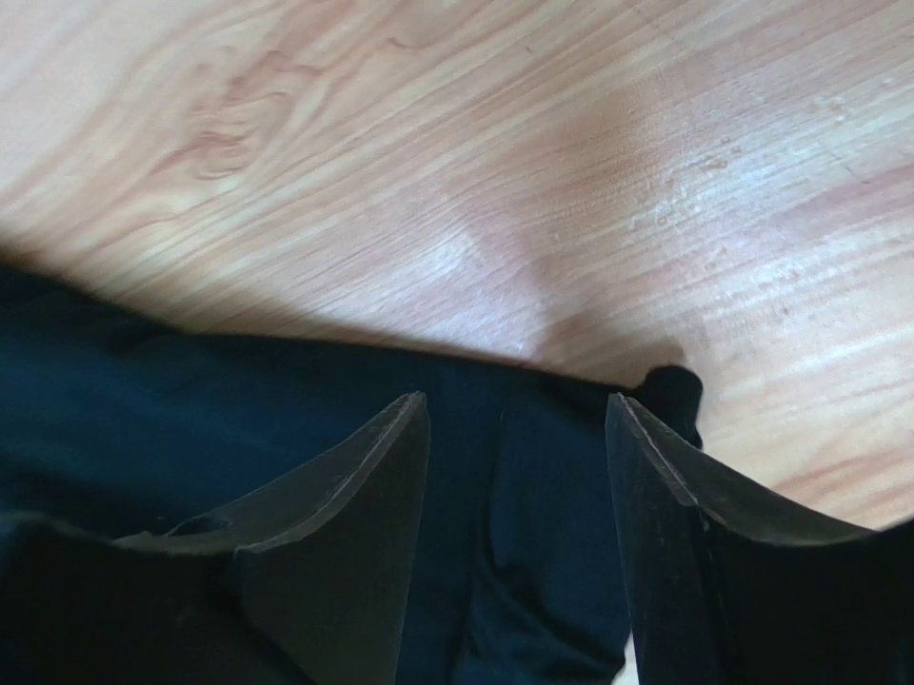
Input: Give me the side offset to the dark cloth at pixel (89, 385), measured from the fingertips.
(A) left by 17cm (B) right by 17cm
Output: A
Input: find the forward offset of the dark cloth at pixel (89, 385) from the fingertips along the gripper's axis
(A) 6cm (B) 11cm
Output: A
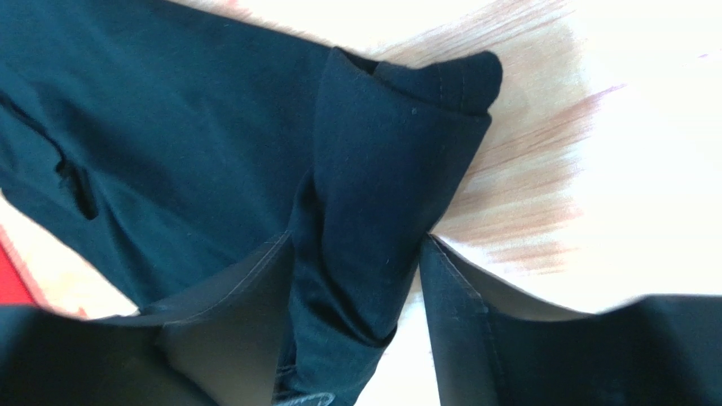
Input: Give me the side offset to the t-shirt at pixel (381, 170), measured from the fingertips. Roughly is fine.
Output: Right by 1cm
